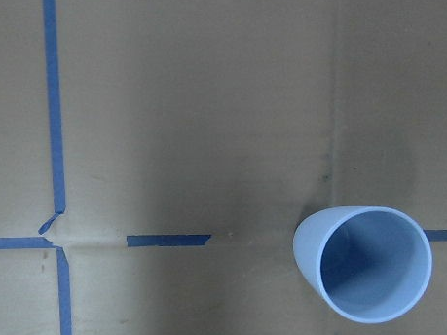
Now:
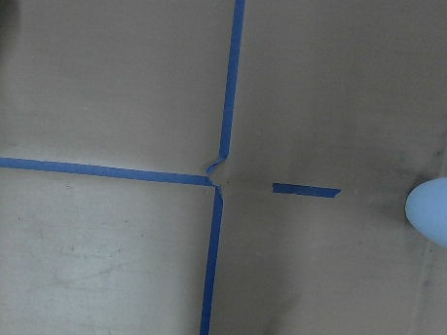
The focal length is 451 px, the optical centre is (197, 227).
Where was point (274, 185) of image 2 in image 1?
[128, 238]
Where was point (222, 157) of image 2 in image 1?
[58, 212]
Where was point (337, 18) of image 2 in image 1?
[173, 29]
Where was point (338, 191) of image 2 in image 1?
[208, 237]
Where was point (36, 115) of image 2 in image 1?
out of view
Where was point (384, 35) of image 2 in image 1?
[234, 44]
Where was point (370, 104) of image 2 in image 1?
[231, 129]
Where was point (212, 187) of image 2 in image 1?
[52, 249]
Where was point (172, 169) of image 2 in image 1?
[0, 233]
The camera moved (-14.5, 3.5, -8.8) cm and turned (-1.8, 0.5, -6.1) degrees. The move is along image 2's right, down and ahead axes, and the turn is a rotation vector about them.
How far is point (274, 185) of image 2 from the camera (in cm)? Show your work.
Same point in image 1: (128, 238)
Lens distortion: small
With the camera's turn undone = (128, 238) rotated by (1.8, -0.5, 6.1) degrees = (124, 216)
Disparity in x = 124 − 274 = -150 px
Pixels from centre = 124 − 197 = -73 px
Depth = (focal length × move right − pixels from centre × move ahead) ÷ disparity = (451 × (-14.5) − (-73) × (-8.8)) ÷ (-150) = (-6539.5 − 642.4) ÷ (-150) = -7181.9 ÷ (-150) = 47.9 cm
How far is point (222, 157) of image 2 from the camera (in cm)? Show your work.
Same point in image 1: (58, 212)
Lens distortion: small
With the camera's turn undone = (58, 212) rotated by (1.8, -0.5, 6.1) degrees = (57, 183)
Disparity in x = 57 − 222 = -165 px
Pixels from centre = 57 − 197 = -140 px
Depth = (focal length × move right − pixels from centre × move ahead) ÷ disparity = (451 × (-14.5) − (-140) × (-8.8)) ÷ (-165) = (-6539.5 − 1232) ÷ (-165) = -7771.5 ÷ (-165) = 47.1 cm
